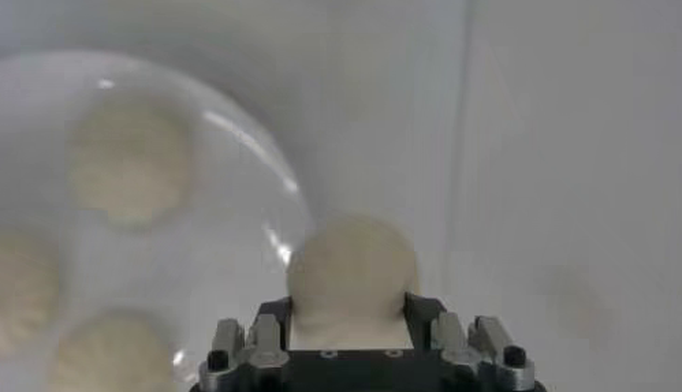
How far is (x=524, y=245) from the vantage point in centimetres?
49.2

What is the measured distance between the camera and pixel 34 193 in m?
0.289

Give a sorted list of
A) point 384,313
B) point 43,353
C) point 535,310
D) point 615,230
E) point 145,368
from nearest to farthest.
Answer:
point 384,313 → point 43,353 → point 145,368 → point 535,310 → point 615,230

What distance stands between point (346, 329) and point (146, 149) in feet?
0.653

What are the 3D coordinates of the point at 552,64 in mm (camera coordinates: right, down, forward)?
(237, -147, 511)

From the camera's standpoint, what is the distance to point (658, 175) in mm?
573

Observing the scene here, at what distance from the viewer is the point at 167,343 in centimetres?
33.3

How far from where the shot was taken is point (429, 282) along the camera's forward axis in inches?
18.45

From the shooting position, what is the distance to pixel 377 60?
436 mm

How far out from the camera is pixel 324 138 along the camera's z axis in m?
0.406

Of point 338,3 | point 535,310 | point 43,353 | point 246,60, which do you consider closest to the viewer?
point 43,353

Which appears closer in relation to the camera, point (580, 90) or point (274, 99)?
point (274, 99)

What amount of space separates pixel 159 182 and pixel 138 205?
2.2cm

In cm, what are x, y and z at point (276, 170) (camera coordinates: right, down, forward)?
(-5.1, -2.0, 35.6)

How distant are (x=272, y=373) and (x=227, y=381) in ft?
0.048

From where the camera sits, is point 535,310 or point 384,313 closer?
point 384,313

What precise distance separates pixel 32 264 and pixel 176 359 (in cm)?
12.2

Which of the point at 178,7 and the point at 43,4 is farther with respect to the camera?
the point at 178,7

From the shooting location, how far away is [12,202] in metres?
0.283

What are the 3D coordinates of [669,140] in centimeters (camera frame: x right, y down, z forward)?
(42.0, -7.2, 58.4)

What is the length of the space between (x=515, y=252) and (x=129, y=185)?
1.267 ft

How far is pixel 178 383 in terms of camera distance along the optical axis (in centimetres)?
33.6

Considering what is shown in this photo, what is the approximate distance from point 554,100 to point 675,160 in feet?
0.717
